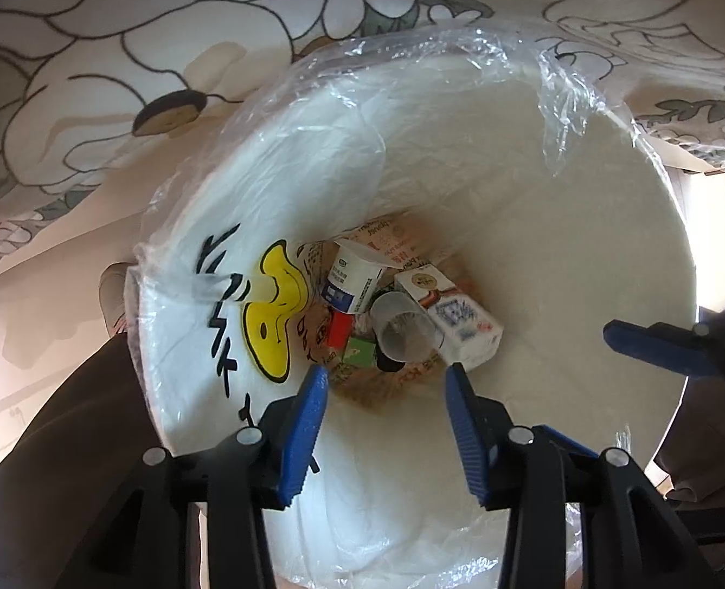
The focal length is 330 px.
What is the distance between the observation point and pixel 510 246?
0.245m

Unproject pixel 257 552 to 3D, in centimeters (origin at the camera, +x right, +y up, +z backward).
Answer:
(-2.0, -4.7, -4.5)

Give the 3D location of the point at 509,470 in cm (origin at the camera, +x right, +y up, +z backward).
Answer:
(3.5, -4.3, -6.6)

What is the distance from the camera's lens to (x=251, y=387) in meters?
0.171

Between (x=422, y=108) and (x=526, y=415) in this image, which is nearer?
(x=422, y=108)

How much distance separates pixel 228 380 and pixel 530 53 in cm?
18.0

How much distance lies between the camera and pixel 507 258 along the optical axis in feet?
0.859

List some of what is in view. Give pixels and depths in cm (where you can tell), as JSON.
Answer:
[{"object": "milk carton", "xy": [461, 317], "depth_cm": 28.5}, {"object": "small red block", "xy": [337, 327], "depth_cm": 33.0}, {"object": "floral cloth", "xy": [168, 13]}, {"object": "clear plastic cup", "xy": [404, 327]}, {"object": "white yoghurt pot", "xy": [352, 279], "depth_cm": 31.8}, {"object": "white round bin", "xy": [575, 214], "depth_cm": 15.9}]

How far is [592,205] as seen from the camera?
144 mm

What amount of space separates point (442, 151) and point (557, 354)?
0.171m

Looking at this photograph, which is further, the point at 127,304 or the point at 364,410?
the point at 364,410

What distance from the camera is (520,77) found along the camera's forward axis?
8.1 cm

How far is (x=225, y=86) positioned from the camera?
0.077 m

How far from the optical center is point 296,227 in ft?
0.596

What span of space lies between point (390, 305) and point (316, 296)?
73mm

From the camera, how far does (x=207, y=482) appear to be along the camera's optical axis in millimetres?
65

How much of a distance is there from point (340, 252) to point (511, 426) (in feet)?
0.850

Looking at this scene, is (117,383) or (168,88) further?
(117,383)
